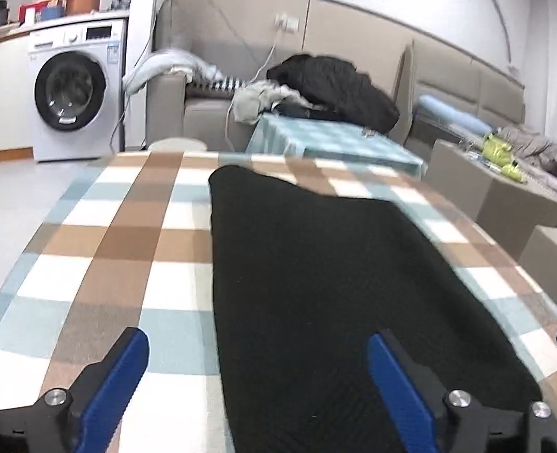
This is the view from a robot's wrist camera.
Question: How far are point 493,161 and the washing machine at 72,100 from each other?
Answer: 2.513 m

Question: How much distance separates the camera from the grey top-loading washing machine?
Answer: I can't answer that: there isn't a grey top-loading washing machine in the photo.

